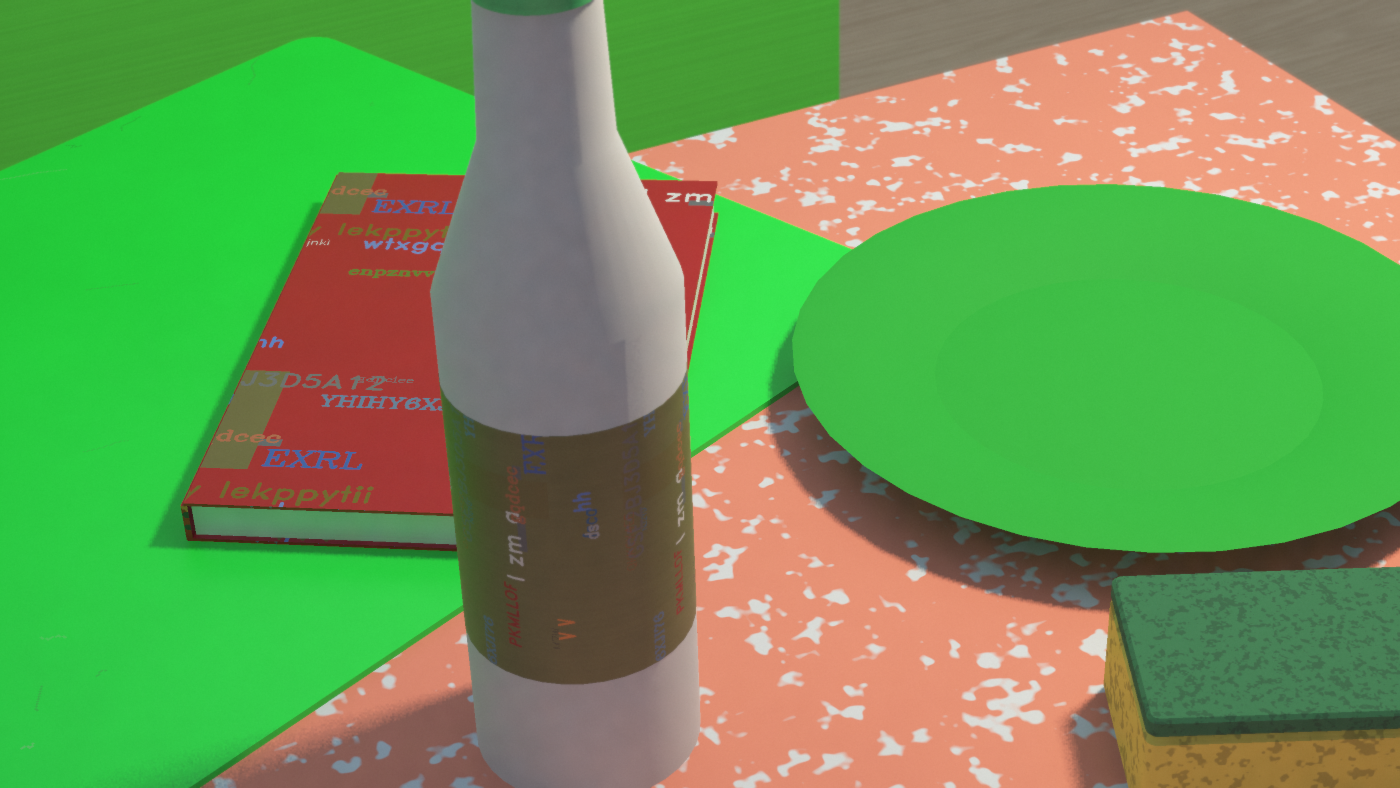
Q1. Determine whether the spot at pixel 513,239 is positioned at a distance of less than 20cm from the camera. True or false?
A1. False.

Q2. am i right that the plate located at 1115,367 is further from camera than the spot at pixel 547,639
True or false?
A2. True.

Q3. From this vantage point, how far off is the spot at pixel 1174,301? (Unit: cm)
A3. ~80.6cm.

Q4. Say the depth of the spot at pixel 868,205. (Unit: cm)
A4. ~87.9cm.

